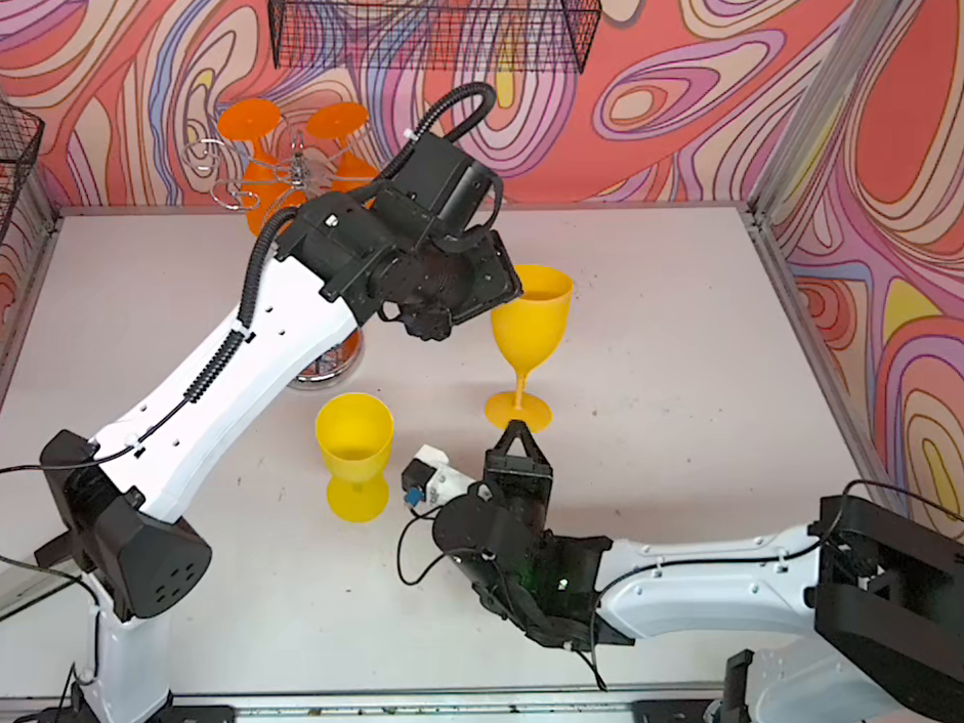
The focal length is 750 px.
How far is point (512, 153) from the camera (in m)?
1.215
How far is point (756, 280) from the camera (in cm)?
116.9
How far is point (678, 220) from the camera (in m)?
1.245
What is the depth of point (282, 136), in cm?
117.0
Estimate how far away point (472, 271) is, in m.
0.645
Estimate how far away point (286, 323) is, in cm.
48.1
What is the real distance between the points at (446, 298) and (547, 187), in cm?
70.8
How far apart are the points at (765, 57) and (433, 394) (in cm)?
68.3
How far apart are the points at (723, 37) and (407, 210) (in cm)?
75.7
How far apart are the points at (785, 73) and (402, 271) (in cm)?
88.6
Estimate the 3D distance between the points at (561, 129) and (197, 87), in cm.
56.2
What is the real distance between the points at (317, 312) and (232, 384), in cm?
7.0
